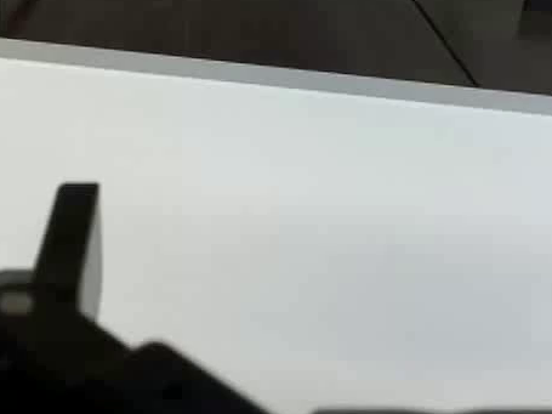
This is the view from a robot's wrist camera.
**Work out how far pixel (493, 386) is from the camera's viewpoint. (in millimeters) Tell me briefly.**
Relative to the camera, pixel (493, 386) sits at a depth of 686 millimeters.

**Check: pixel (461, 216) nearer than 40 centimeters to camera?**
no

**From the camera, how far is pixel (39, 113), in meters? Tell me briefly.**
The estimated depth of pixel (39, 113) from the camera is 0.562 meters.

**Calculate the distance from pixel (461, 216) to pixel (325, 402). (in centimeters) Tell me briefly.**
distance from pixel (461, 216) to pixel (325, 402) is roughly 17.8 centimeters

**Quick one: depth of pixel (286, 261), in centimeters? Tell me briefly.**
Pixel (286, 261) is at a depth of 62.6 centimeters.

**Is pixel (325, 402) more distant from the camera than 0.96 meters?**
no

